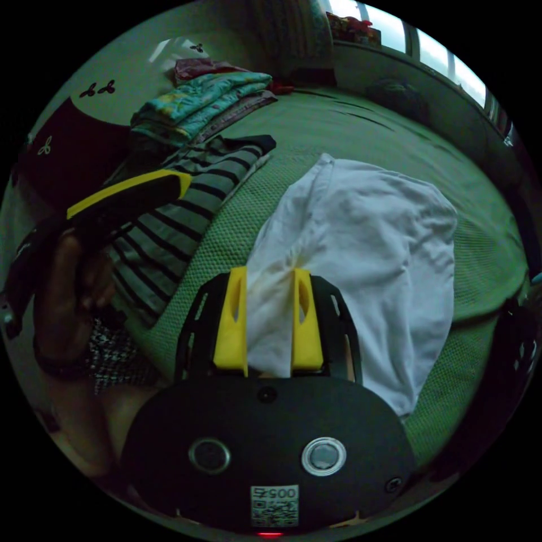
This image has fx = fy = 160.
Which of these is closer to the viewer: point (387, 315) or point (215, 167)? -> Point (387, 315).
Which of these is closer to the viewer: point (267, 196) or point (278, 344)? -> Point (278, 344).
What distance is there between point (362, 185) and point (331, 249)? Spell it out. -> Ten centimetres.
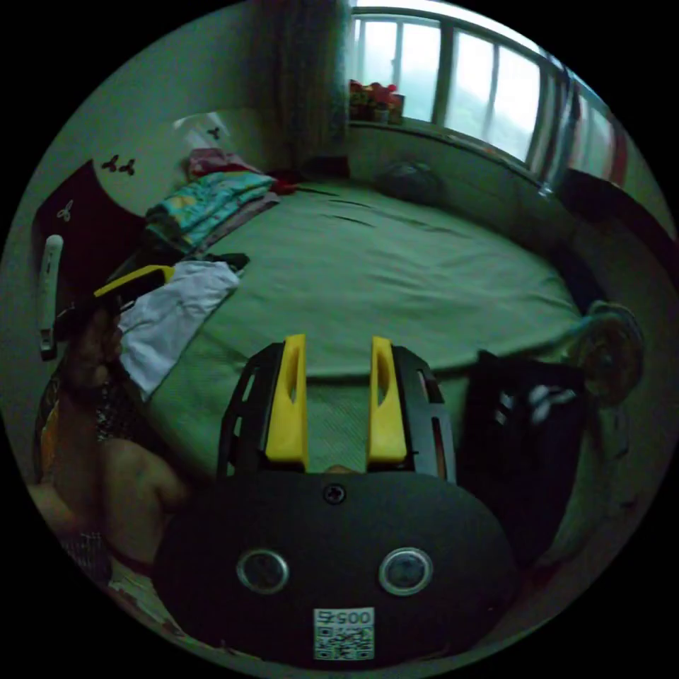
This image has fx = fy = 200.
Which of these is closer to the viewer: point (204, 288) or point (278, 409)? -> Point (278, 409).
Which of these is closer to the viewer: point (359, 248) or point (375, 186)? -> Point (359, 248).
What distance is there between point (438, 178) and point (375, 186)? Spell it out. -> Thirty-seven centimetres.
